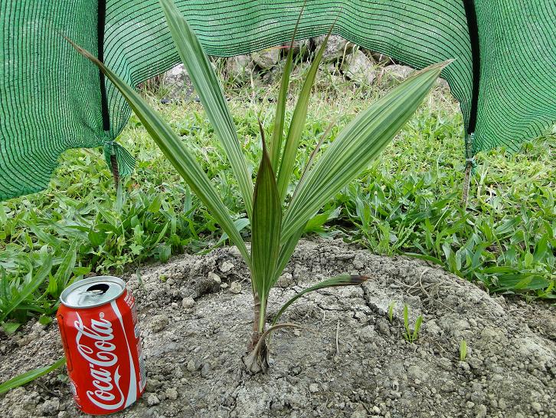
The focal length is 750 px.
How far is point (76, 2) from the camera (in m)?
0.834
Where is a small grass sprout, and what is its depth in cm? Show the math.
Position in the image: (416, 327)
Edges: (406, 304), (413, 342)
Span in pixels = √((413 - 406)² + (342 - 304)²) = 39 px
Physical span ≈ 4.0 cm
Distance = focal length · physical span / span in pixels = 750 · 4.0 / 39 = 76.9 cm
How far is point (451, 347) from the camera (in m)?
0.764
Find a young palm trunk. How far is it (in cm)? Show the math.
Position in the image: (256, 342)
Edges: (256, 373), (257, 294)
Span in pixels = √((257 - 256)² + (373 - 294)²) = 79 px
Physical span ≈ 7.4 cm
Distance = focal length · physical span / span in pixels = 750 · 7.4 / 79 = 70.3 cm
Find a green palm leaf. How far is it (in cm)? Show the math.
Position in the image: (174, 154)
Edges: (67, 39), (250, 264)
Span in pixels = √((250 - 67)² + (264 - 39)²) = 290 px
Physical span ≈ 23.2 cm
Distance = focal length · physical span / span in pixels = 750 · 23.2 / 290 = 60.0 cm
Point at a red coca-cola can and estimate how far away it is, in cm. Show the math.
Position in the image: (102, 345)
Edges: (93, 278), (111, 413)
Span in pixels = √((111 - 93)² + (413 - 278)²) = 136 px
Physical span ≈ 11.9 cm
Distance = focal length · physical span / span in pixels = 750 · 11.9 / 136 = 65.6 cm
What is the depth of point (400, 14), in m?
0.923
